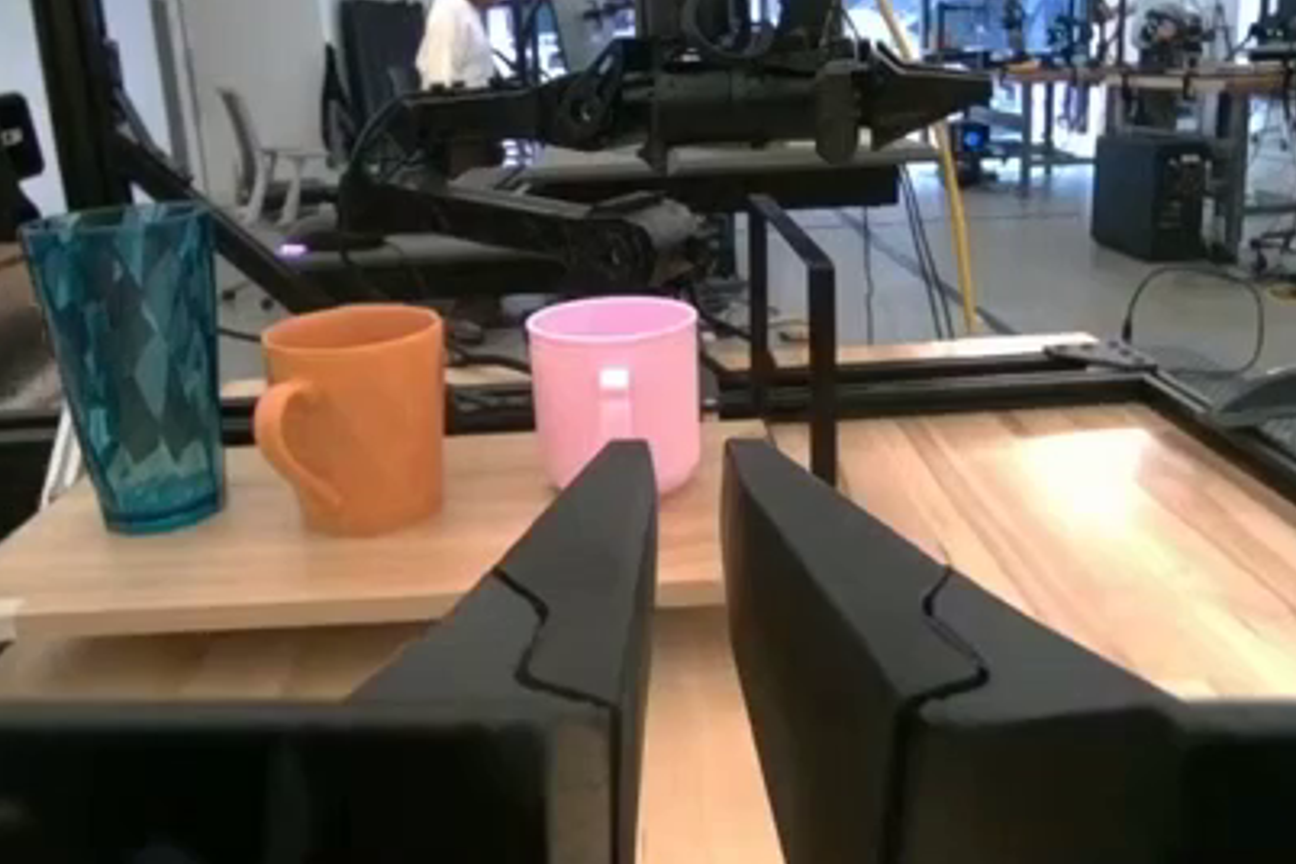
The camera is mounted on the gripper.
Operator: After an up-down flip of the picture, where would the orange mug sit relative to the cup: left or right?
a) left
b) right
Robot: b
Operator: If the camera photo were rotated 360 degrees, which side of the orange mug would the cup appear on: left or right?
a) left
b) right
Robot: a
Operator: Discarding the one that sits higher in the picture, which of the orange mug or the cup is kept?
a) the cup
b) the orange mug
Robot: b
